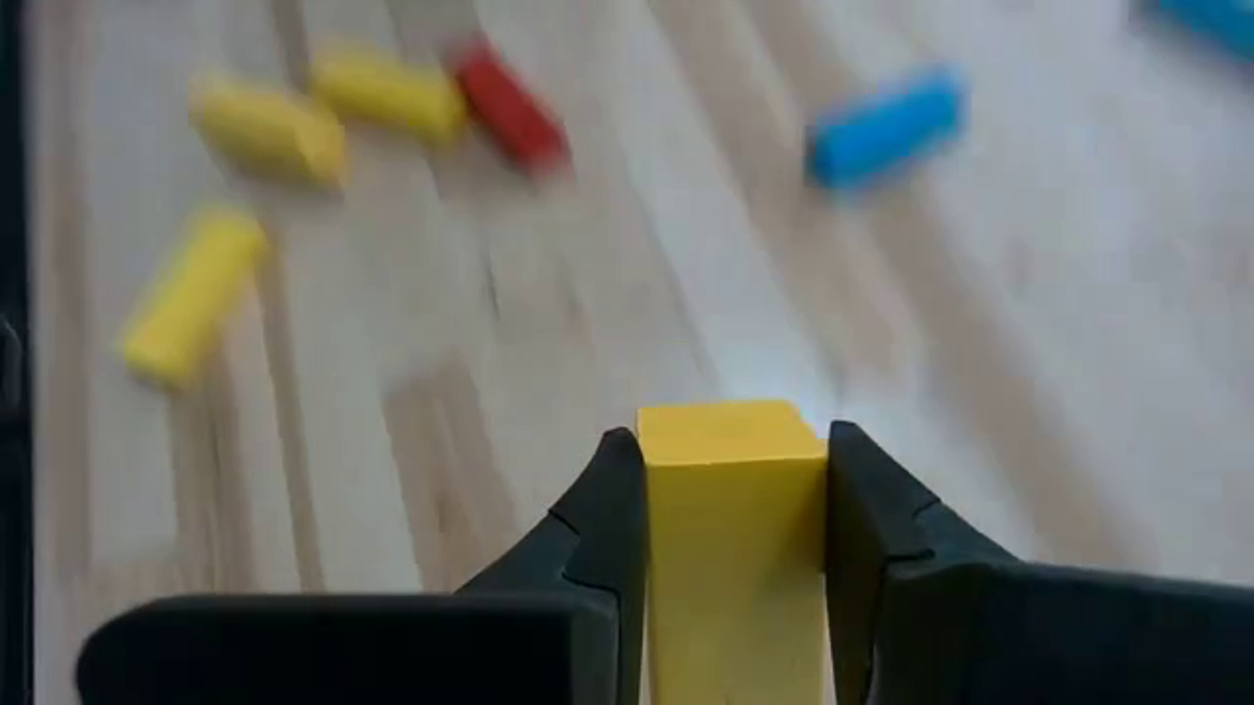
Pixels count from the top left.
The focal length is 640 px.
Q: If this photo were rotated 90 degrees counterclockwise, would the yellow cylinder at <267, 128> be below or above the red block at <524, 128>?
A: Below.
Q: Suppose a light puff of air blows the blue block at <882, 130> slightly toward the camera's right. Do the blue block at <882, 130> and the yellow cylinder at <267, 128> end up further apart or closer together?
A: Further apart.
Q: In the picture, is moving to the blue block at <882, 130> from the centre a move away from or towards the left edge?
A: Away from.
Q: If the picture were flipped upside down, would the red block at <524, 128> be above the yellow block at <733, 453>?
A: No.
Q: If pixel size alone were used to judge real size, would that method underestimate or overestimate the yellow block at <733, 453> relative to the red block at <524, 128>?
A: Overestimate.
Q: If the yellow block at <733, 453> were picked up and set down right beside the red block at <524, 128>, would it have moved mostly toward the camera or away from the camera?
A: Away from the camera.
